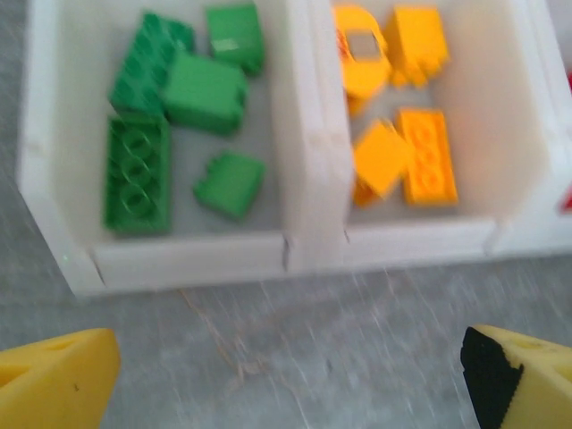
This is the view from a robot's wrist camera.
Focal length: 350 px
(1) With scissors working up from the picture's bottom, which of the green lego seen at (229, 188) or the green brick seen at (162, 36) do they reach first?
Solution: the green lego
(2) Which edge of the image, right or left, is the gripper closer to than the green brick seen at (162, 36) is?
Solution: right
